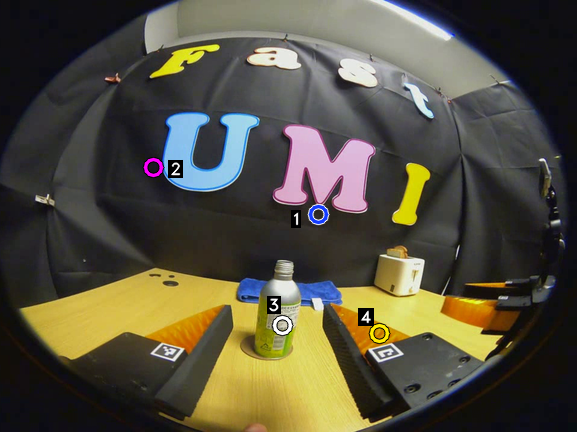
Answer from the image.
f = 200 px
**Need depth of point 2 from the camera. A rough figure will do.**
52 cm

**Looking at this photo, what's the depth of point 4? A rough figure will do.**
9 cm

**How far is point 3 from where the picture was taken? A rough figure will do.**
23 cm

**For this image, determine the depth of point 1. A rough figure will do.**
62 cm

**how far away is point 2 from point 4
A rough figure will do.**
72 cm

